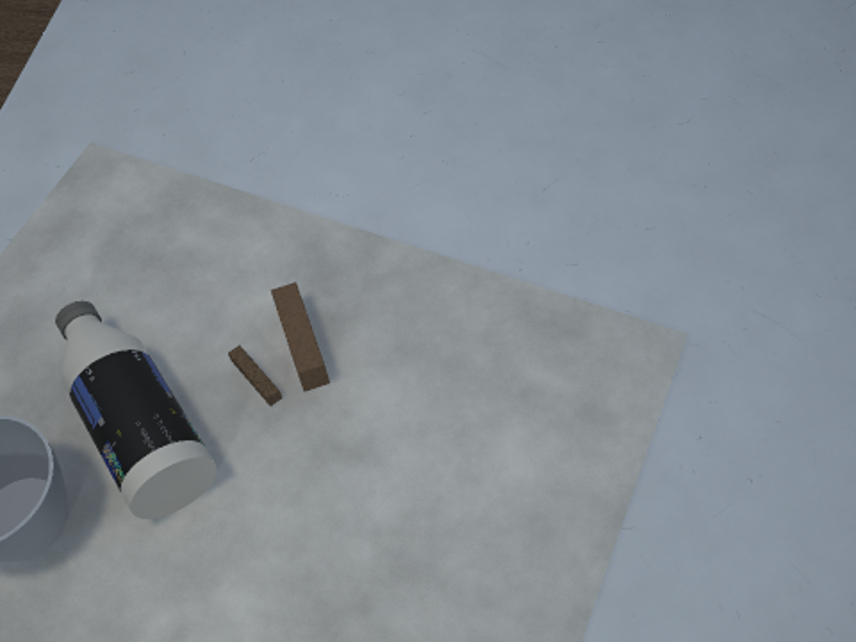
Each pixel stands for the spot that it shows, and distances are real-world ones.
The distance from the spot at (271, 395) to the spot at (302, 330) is 5 cm.
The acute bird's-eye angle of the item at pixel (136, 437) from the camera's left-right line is 56 degrees.
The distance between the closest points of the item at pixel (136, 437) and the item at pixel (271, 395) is 5 cm.
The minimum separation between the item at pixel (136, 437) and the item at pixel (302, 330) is 8 cm.
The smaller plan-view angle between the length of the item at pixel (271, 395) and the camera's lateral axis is 50 degrees.
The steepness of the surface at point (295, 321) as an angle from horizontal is 0 degrees.
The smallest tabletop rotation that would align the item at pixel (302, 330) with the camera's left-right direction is 70 degrees.
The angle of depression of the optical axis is 58 degrees.
